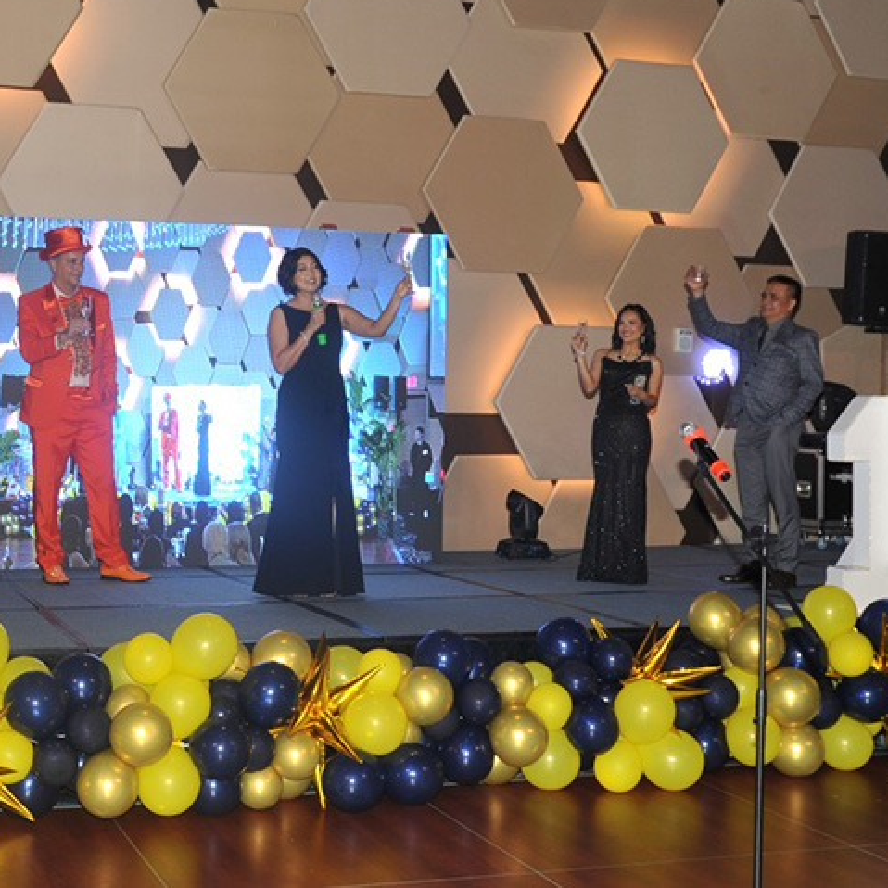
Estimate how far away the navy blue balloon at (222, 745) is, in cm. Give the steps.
Opposite edges: (189, 748), (249, 748)
True size: about 13.8 cm
Size in pixels = 249 - 189 = 60 px
Focal length: about 1460 px
Distance = focal length * true size / size in pixels = 1460 * 13.8 / 60 = 335.8 cm
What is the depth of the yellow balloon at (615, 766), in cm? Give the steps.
Opposite edges: (620, 739), (620, 794)
True size: about 13.8 cm
Size in pixels = 794 - 739 = 55 px
Distance = focal length * true size / size in pixels = 1460 * 13.8 / 55 = 366.3 cm
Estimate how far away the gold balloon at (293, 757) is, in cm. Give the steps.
Opposite edges: (296, 734), (296, 781)
True size: about 11.1 cm
Size in pixels = 781 - 734 = 47 px
Distance = focal length * true size / size in pixels = 1460 * 11.1 / 47 = 344.8 cm
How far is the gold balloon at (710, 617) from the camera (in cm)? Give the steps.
Opposite edges: (726, 594), (700, 641)
True size: about 14.6 cm
Size in pixels = sqrt((726 - 700)^2 + (641 - 594)^2) = 54 px
Distance = focal length * true size / size in pixels = 1460 * 14.6 / 54 = 394.7 cm
